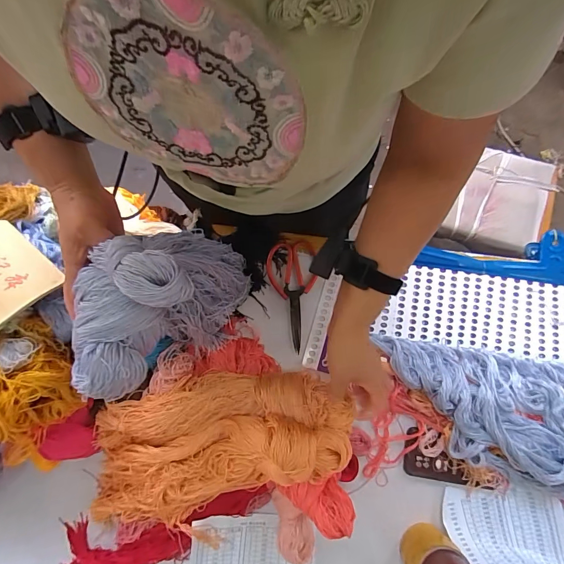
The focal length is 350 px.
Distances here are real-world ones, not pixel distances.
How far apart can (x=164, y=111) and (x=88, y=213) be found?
0.567 feet

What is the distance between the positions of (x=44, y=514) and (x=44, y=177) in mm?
558

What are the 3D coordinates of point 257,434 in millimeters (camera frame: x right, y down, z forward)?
(-34, 216, 484)

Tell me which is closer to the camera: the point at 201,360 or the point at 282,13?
the point at 282,13

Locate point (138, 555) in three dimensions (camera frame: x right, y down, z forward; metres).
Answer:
(-0.225, 0.431, 0.536)

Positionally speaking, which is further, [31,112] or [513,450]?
[513,450]

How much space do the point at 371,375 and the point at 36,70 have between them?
42.0 centimetres

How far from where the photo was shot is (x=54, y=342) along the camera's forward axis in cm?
48.1

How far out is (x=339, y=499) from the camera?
0.46 meters

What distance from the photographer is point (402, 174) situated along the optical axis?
0.36 meters

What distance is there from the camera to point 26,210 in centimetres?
57.0

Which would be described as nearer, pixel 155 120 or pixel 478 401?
pixel 155 120

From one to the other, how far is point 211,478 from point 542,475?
514mm

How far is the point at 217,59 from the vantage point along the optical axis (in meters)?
0.19

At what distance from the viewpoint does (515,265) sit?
0.65 m

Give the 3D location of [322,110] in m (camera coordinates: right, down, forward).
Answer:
(0.026, -0.106, 0.220)

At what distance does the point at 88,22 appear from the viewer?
19.7 centimetres

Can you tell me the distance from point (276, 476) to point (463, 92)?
0.48 m

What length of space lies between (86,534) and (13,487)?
142mm

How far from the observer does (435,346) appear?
607mm

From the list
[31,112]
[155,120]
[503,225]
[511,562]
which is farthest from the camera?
[503,225]

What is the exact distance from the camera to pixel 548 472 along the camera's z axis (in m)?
0.52

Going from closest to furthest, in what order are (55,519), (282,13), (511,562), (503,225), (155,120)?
(282,13)
(155,120)
(511,562)
(55,519)
(503,225)
